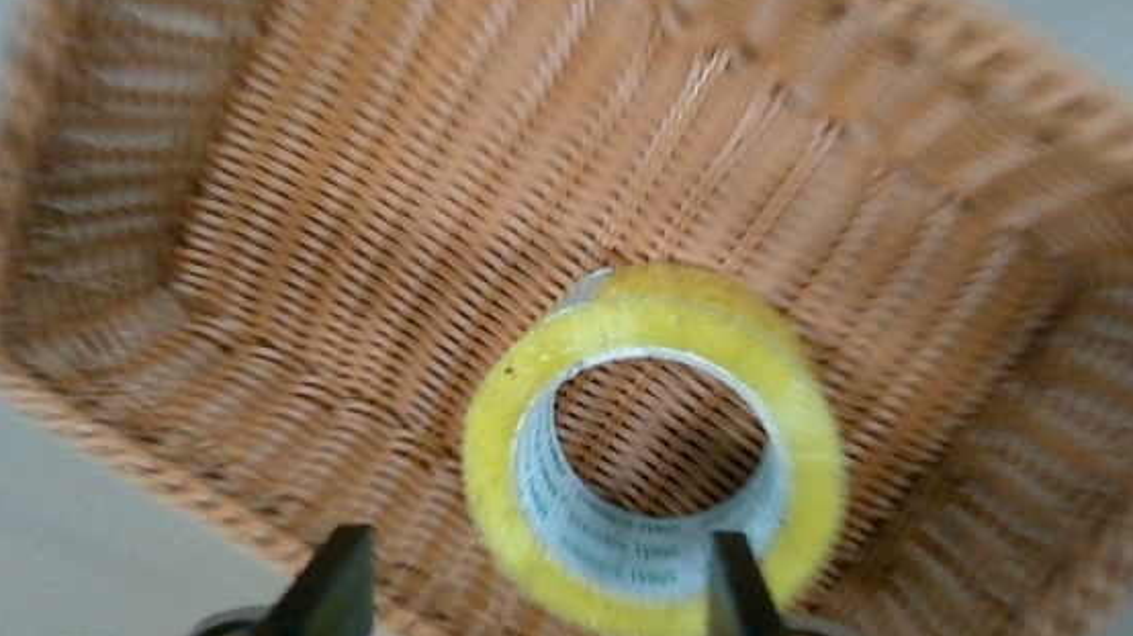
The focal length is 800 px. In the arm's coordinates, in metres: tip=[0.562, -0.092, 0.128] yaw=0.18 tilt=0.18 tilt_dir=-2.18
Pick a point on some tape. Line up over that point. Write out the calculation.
Tape: at (616, 569)
Going straight down, the gripper lands at: (607, 385)
Error right in the image ~ 0.008 m
Error up in the image ~ -0.048 m
Image right, in the arm's axes = (cos(yaw), sin(yaw)) = (cos(0.18), sin(0.18)) = (0.984, 0.179)
Image up, in the arm's axes = (-sin(yaw), cos(yaw)) = (-0.179, 0.984)
Move = error right * image right + error up * image up = 0.008 * (0.984, 0.179) + (-0.048) * (-0.179, 0.984) = (0.016, -0.046) m
Goal = tip + move = (0.562, -0.092) + (0.016, -0.046) = (0.578, -0.138) m
Length of the move = sqrt(0.016**2 + (-0.046)**2) = 0.049 m
Lined up already (within 0.02 m)? 0.049 >= 0.02, so no
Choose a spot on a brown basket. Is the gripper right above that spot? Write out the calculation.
Brown basket: at (375, 66)
Going straight down, the gripper lands at: (607, 385)
Error right in the image ~ -0.078 m
Error up in the image ~ 0.114 m
Image right, in the arm's axes = (cos(yaw), sin(yaw)) = (cos(0.18), sin(0.18)) = (0.984, 0.179)
Image up, in the arm's axes = (-sin(yaw), cos(yaw)) = (-0.179, 0.984)
Move = error right * image right + error up * image up = -0.078 * (0.984, 0.179) + 0.114 * (-0.179, 0.984) = (-0.097, 0.098) m
Goal = tip + move = (0.562, -0.092) + (-0.097, 0.098) = (0.465, 0.006) m
Length of the move = sqrt((-0.097)**2 + 0.098**2) = 0.138 m
Lined up (within 0.02 m)? 0.138 >= 0.02, so no
